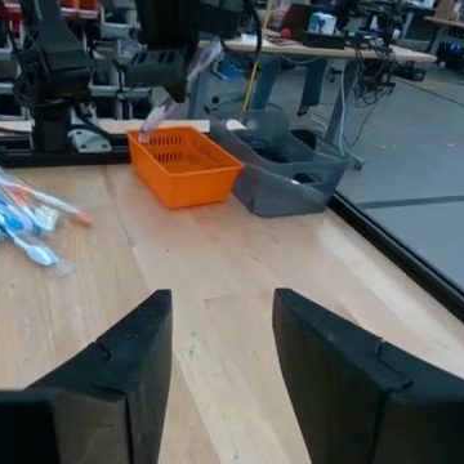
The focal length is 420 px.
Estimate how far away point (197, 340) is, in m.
0.36
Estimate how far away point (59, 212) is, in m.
0.50
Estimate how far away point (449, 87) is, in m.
5.32
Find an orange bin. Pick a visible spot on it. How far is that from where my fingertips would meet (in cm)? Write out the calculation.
Where the fingertips would meet: at (221, 304), depth ~ 10.9 cm
Orange bin: at (203, 174), depth ~ 51.8 cm
Forward = object depth - fingertip depth = 51.8 - 10.9 = 40.9 cm
Right of the fingertips ~ 1.7 cm
Down from the fingertips ~ -9.2 cm
Straight-line distance = sqrt(forward**2 + right**2 + down**2) = sqrt(40.9**2 + 1.7**2 + (-9.2)**2) = 42.0 cm
